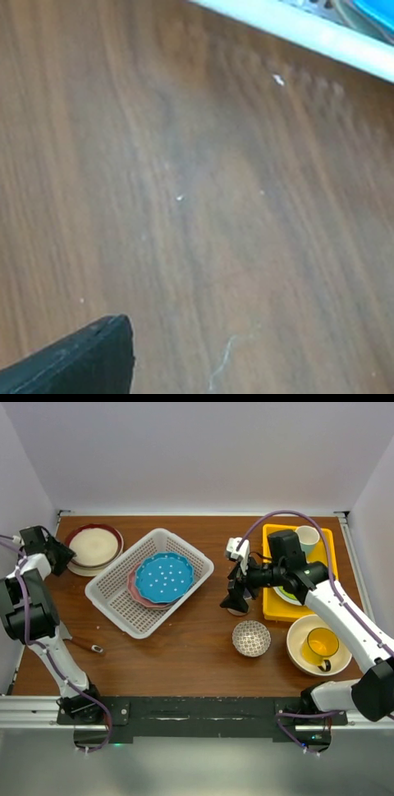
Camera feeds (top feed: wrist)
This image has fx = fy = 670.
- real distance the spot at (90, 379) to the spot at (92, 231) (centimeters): 27.1
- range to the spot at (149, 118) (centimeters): 40.4
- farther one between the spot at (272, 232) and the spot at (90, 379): spot at (272, 232)
